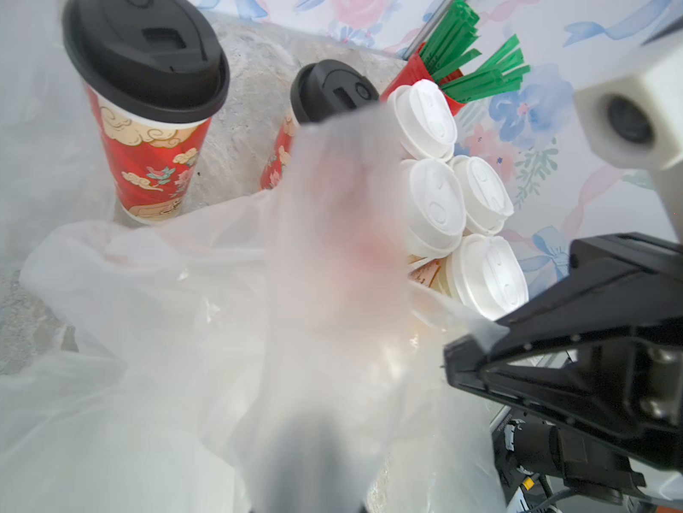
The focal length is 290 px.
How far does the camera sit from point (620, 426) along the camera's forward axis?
0.119 meters

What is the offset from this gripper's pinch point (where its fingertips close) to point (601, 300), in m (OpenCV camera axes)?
(0.110, -0.036, 0.029)

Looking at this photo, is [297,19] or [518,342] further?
[297,19]

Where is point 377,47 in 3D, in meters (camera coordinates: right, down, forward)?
(0.081, -0.457, 0.691)

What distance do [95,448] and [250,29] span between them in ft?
1.786

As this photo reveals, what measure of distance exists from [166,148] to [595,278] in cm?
24.5

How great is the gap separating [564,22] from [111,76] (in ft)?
2.461

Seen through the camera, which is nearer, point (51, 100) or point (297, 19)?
point (51, 100)

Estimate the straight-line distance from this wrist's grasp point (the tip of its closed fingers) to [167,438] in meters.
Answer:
0.213

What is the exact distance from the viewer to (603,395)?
0.125m

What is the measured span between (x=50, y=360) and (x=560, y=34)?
2.862 ft

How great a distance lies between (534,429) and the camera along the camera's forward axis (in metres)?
0.446

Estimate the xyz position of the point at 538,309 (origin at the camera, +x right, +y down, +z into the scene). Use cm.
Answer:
(8.3, 2.1, 13.2)

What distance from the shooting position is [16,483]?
174 millimetres

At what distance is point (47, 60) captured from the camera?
0.272 metres

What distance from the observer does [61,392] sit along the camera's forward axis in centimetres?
20.1

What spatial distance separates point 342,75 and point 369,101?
0.030 meters

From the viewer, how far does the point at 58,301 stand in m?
0.210

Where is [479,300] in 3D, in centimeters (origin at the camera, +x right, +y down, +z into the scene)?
(11.7, 3.6, 25.9)

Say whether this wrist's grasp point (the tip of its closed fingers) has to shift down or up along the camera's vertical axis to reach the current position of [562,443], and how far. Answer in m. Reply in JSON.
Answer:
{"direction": "down", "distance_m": 0.175}

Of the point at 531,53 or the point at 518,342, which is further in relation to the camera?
the point at 531,53

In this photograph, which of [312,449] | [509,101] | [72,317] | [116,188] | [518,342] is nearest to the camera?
[312,449]

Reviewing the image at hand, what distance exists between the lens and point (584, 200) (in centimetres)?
60.8

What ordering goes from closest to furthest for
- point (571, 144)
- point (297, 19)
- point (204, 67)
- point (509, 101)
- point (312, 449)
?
1. point (312, 449)
2. point (204, 67)
3. point (297, 19)
4. point (571, 144)
5. point (509, 101)

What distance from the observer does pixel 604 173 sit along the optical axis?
1.898ft

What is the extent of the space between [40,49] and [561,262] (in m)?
0.890

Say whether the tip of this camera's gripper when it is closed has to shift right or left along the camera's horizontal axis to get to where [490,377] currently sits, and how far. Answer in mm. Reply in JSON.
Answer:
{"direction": "right", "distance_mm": 72}
